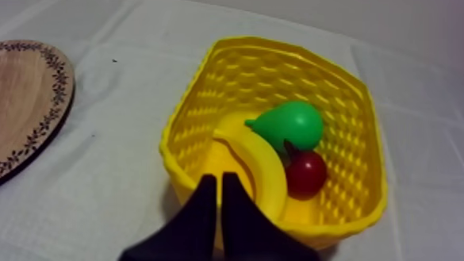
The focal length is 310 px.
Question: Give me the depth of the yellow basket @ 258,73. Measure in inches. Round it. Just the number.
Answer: 14

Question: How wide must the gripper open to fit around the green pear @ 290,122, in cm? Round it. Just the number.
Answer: 6

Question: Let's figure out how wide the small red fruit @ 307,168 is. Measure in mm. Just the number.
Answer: 43

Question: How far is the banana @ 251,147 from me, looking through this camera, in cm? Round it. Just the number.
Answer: 32

